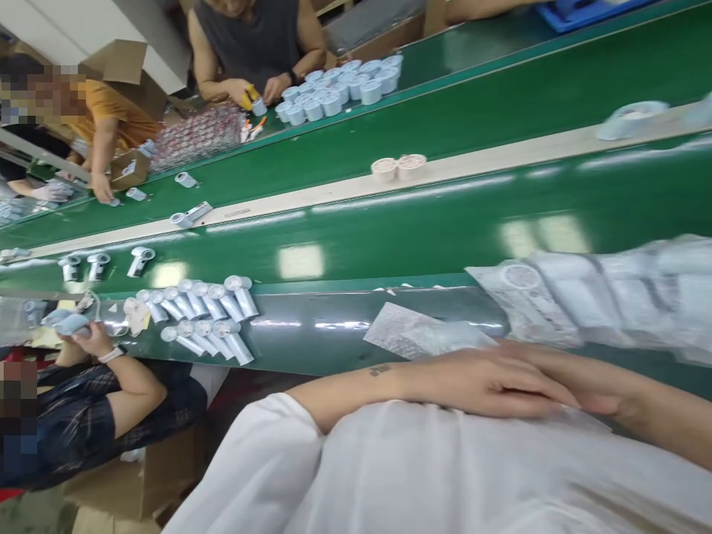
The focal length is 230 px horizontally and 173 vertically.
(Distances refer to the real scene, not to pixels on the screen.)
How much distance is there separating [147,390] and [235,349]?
1.141 feet

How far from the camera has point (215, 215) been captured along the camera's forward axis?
71.8cm

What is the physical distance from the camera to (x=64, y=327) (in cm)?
42.4

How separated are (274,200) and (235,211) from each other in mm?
148

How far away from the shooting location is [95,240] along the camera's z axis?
0.744 metres

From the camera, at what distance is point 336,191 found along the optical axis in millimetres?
710

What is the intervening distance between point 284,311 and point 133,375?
52.6 centimetres

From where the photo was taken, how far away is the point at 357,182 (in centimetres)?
69.7

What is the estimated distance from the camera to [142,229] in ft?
2.306

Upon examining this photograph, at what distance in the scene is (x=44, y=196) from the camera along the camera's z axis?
79.4cm

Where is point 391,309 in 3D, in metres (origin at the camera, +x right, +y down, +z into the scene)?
(0.070, 0.125, 0.585)

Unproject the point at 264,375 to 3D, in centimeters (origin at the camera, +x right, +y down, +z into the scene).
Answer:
(-53.5, 87.9, 131.8)

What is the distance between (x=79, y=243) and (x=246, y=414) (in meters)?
1.334

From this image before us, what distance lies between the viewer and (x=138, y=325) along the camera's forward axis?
616mm

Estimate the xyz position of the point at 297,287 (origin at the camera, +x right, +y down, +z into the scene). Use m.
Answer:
(-0.157, 0.072, 0.631)

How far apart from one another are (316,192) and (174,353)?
87.9 centimetres

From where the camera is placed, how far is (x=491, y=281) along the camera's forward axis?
1.821 feet
